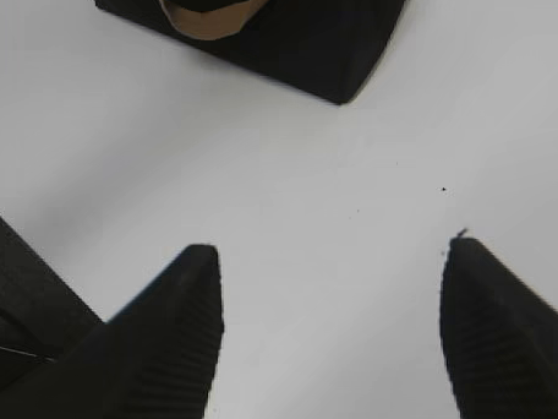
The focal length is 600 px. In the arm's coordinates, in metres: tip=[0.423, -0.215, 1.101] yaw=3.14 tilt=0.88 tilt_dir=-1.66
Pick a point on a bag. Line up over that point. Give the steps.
Bag: at (315, 4)
Where the gripper would land: (282, 409)
Gap right in the image ≈ 0.016 m
Gap up in the image ≈ 0.273 m
Image right, in the arm's axes = (cos(yaw), sin(yaw)) = (cos(3.14), sin(3.14)) = (-1.000, 0.002)
Image up, in the arm's axes = (-sin(yaw), cos(yaw)) = (-0.002, -1.000)
Move = gap right × image right + gap up × image up = 0.016 × (-1.000, 0.002) + 0.273 × (-0.002, -1.000) = (-0.017, -0.273) m
New position = tip + move = (0.423, -0.215) + (-0.017, -0.273) = (0.406, -0.488) m
Length of the move = √((-0.017)² + (-0.273)²) = 0.274 m
Lined up before moving (within 0.02 m)? 0.274 ≥ 0.02, so no
